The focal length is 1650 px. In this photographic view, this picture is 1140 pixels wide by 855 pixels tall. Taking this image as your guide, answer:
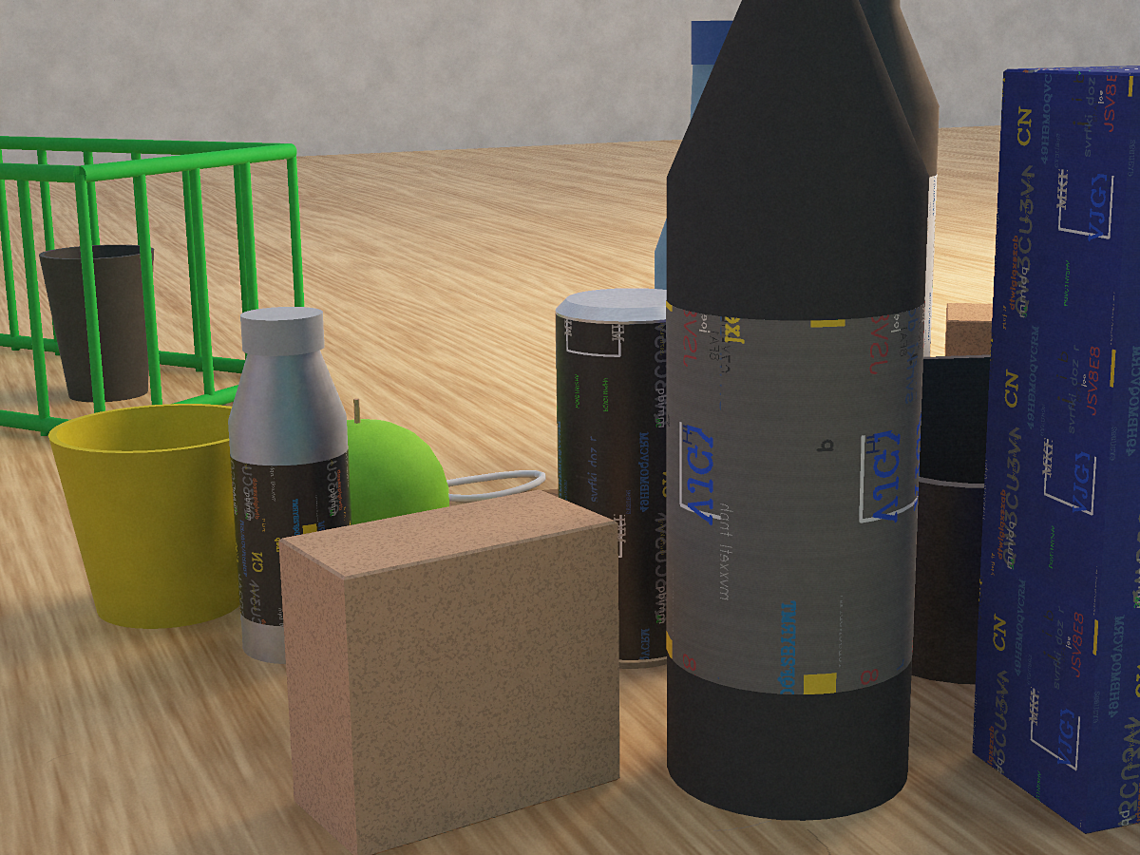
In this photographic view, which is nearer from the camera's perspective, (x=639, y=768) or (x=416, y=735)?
(x=416, y=735)

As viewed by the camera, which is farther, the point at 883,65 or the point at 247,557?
the point at 247,557

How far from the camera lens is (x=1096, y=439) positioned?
1.494 ft

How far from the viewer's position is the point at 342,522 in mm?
617

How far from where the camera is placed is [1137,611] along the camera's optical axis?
46.6 cm

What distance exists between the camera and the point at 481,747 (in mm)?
486

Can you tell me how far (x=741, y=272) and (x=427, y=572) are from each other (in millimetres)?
121

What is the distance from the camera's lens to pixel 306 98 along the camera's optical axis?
3.102 metres

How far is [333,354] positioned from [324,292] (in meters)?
0.302

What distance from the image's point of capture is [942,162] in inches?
108.48

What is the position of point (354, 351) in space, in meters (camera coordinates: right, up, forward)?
(-0.158, 0.056, 1.217)

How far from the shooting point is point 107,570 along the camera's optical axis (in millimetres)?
650

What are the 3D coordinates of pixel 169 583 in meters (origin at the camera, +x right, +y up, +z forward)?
(-0.157, -0.061, 0.649)

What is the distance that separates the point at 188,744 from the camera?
549 mm

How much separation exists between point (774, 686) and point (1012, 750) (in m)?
0.085

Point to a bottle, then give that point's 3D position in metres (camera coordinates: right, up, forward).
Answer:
(282, 461), at (-0.104, -0.012, 0.598)

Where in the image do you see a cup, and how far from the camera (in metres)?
(112, 319), 1.045 metres

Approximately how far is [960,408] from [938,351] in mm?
396

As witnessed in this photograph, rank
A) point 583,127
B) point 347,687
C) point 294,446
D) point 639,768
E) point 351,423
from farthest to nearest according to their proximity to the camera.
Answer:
point 583,127
point 351,423
point 294,446
point 639,768
point 347,687
